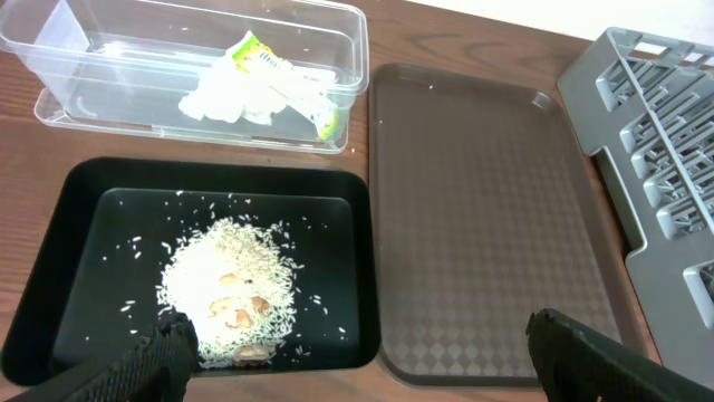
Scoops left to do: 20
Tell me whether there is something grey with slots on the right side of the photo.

Yes, there is.

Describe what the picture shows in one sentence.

A wooden table holds a black tray with a pile of rice and some brownish pieces, a flat brown tray, a clear plastic container with crumpled packaging inside, and a grey slotted rack.

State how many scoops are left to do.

20 scoops

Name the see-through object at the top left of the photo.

A clear plastic container

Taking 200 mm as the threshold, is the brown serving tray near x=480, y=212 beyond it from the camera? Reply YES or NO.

YES

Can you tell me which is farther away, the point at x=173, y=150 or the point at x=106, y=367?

The point at x=173, y=150

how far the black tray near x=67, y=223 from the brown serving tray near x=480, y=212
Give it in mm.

413 mm

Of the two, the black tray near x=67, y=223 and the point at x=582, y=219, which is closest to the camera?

The black tray near x=67, y=223

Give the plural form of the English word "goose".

The plural of "goose" is "geese".

